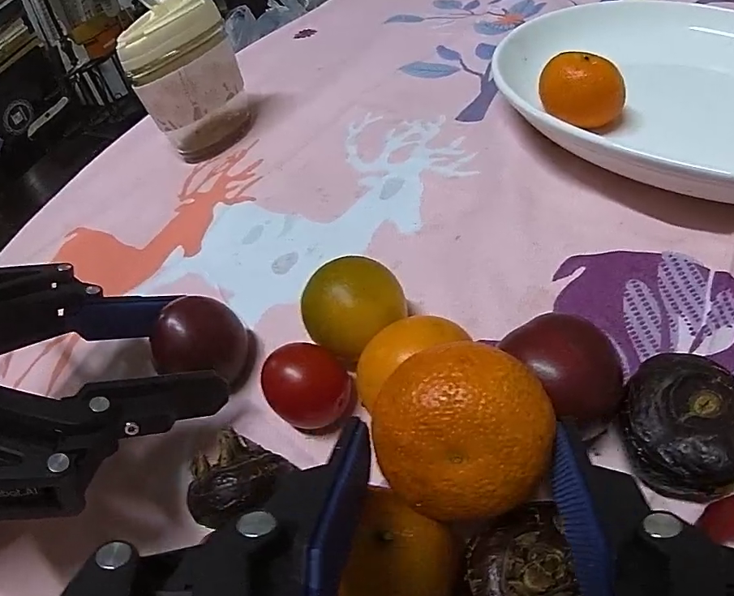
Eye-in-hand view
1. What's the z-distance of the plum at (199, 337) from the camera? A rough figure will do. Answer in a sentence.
From the viewpoint of this photo, the plum at (199, 337) is 183 millimetres away.
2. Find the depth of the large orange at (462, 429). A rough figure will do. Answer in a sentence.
Along the camera's viewing axis, the large orange at (462, 429) is 103 millimetres out.
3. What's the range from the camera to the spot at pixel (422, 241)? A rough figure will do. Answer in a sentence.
From the viewpoint of this photo, the spot at pixel (422, 241) is 221 millimetres away.
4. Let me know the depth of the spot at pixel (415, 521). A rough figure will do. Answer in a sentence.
The image puts the spot at pixel (415, 521) at a depth of 112 millimetres.
